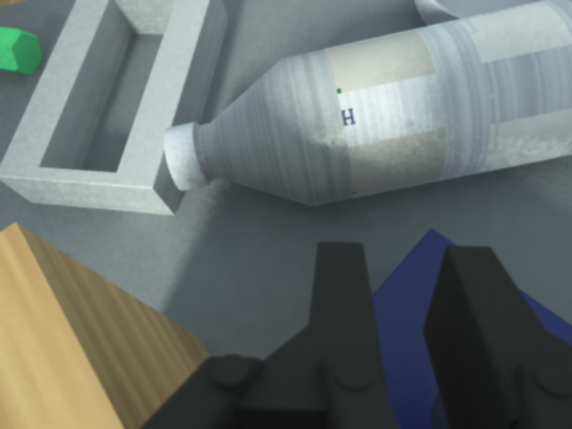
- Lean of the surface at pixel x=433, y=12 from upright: 2 deg
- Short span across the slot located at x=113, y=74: 1.7 inches
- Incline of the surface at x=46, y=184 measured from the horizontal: 89 deg
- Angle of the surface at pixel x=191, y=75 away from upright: 1 deg
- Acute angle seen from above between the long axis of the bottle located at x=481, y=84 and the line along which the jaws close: 10 deg
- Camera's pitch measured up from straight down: 27 deg
